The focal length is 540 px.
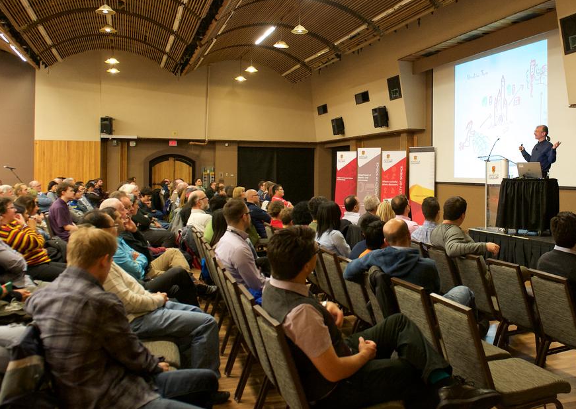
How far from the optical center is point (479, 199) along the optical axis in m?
10.8

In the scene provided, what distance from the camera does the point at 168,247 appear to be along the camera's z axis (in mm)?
7395

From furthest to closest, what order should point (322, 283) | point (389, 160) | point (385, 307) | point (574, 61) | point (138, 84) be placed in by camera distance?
point (138, 84) > point (389, 160) > point (574, 61) > point (322, 283) > point (385, 307)

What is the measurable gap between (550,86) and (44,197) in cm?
908

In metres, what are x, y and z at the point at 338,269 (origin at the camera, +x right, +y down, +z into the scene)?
(0.40, 0.51, 4.24)

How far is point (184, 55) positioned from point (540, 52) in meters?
9.19

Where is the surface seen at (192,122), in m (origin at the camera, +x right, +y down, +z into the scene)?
(-3.03, -2.61, 17.24)

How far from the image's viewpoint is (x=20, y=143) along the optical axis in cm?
1635

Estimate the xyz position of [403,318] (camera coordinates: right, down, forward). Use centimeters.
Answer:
(53, 52, 248)

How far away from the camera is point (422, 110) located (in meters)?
12.6

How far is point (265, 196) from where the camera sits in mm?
11330

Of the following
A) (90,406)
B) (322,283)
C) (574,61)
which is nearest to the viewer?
(90,406)

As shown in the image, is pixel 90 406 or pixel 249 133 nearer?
pixel 90 406

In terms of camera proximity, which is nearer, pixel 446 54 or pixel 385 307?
pixel 385 307

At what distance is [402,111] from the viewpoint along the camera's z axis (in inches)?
498

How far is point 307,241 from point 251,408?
58.4 inches

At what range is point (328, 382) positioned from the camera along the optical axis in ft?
7.20

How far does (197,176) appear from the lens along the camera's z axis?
17.6 m

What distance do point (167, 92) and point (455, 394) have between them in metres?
16.0

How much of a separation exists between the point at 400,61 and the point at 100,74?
9318mm

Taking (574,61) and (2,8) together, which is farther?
(2,8)

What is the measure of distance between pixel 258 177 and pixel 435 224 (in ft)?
44.0

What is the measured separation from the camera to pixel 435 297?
2707 mm
